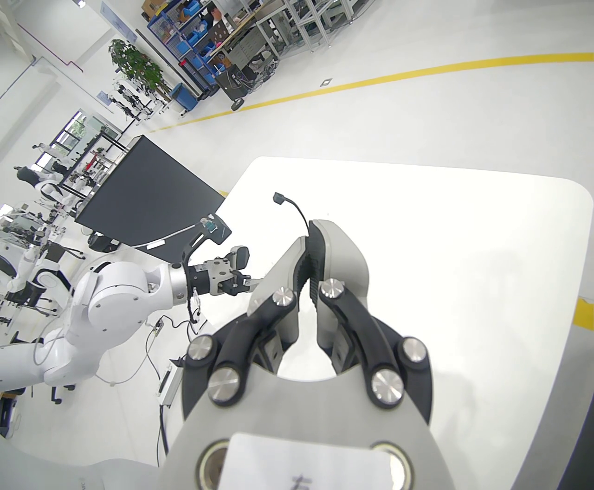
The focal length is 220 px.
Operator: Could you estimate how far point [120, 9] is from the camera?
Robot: 382 cm
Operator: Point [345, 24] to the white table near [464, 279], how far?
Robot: 461 cm
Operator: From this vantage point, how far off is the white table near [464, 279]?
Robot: 36 cm
